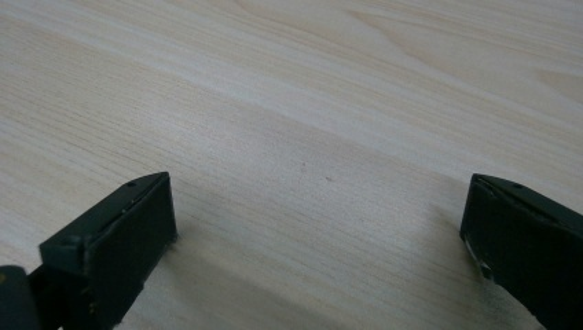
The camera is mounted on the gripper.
measured depth of pixel (169, 135) (cm) = 11.6
pixel (268, 259) distance from viewpoint (cm) = 9.7
closest to lens, pixel (87, 173) or pixel (39, 37) = pixel (87, 173)
closer to camera (pixel (110, 114) vs pixel (257, 244)) = pixel (257, 244)
depth of pixel (564, 146) (cm) = 11.5
pixel (39, 37) ↔ pixel (268, 259) distance (cm) = 15.0
